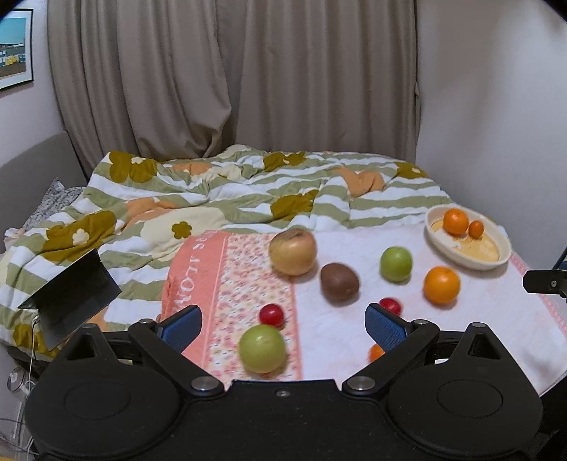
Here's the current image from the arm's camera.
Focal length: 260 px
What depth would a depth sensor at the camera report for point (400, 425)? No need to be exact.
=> 0.04 m
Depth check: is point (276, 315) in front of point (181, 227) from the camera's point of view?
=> yes
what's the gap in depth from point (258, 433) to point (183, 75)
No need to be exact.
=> 1.03 m
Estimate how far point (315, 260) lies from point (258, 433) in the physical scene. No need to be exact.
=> 0.39 m
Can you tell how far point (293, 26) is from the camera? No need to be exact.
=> 1.04 m
